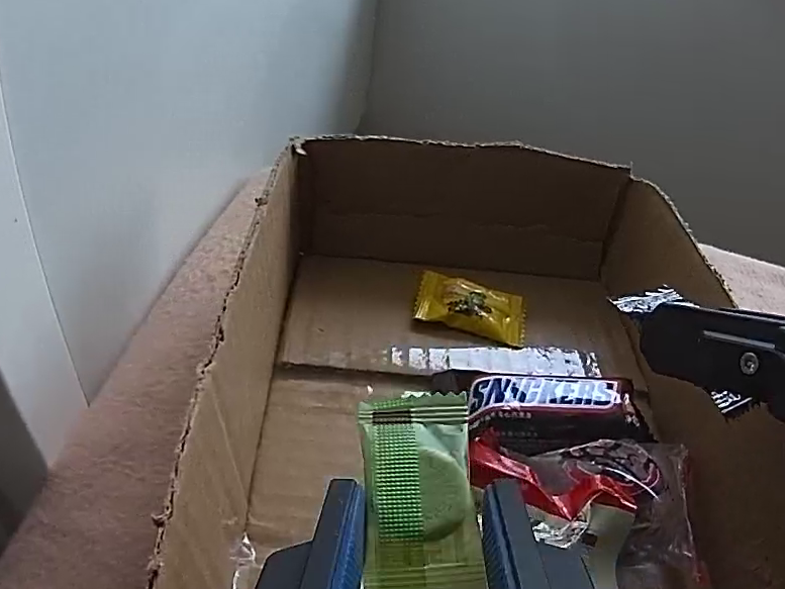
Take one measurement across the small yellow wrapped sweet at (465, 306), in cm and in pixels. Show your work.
True size ≈ 4.8 cm
Opposite edges: (416, 293), (524, 322)
Size in pixels = √((524 − 416)² + (322 − 293)²) = 112 px
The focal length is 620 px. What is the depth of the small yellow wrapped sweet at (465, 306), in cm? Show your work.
Distance from the camera = focal length × true size ÷ size in pixels = 620 × 4.8 ÷ 112 = 26.6 cm
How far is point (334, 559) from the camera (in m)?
0.091
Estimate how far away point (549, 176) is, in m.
0.277
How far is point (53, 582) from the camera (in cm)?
15.9
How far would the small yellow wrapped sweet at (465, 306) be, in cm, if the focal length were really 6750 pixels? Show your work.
Distance from the camera = focal length × true size ÷ size in pixels = 6750 × 4.8 ÷ 112 = 289.3 cm
